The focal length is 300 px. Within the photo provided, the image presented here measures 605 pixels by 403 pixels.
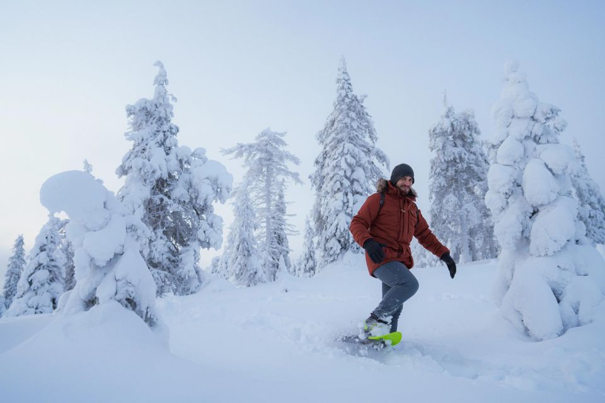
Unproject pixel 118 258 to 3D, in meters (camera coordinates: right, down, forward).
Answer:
(-2.37, 0.74, 3.83)

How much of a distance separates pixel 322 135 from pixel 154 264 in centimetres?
1240

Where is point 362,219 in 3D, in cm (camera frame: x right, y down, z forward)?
(79, 24, 390)

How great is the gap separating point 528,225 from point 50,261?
964 inches

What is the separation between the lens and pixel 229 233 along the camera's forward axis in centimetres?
2253

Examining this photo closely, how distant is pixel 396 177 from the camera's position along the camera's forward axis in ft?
13.6

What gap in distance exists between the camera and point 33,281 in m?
18.0

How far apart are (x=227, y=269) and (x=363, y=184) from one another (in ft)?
41.7

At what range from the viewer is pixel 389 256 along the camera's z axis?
3854 mm

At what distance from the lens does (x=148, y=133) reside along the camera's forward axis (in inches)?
583

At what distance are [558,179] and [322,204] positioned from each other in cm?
1250

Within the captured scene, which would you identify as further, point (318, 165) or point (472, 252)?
point (472, 252)

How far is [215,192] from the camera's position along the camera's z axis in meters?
15.5

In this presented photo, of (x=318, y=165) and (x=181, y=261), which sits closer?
(x=181, y=261)

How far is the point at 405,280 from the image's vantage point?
3.62 m

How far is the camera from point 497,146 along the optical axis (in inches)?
255

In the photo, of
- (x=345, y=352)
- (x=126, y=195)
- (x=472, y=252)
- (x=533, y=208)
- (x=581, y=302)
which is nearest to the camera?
(x=345, y=352)

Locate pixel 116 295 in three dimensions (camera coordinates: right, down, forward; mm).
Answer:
(-2205, 1119, 3523)

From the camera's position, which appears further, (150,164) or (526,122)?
(150,164)

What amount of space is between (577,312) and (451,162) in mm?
18861

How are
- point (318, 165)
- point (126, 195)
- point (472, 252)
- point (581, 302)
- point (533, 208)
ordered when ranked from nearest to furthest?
point (581, 302) → point (533, 208) → point (126, 195) → point (318, 165) → point (472, 252)

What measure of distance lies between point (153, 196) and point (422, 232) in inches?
526

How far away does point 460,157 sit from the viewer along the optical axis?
67.6 ft
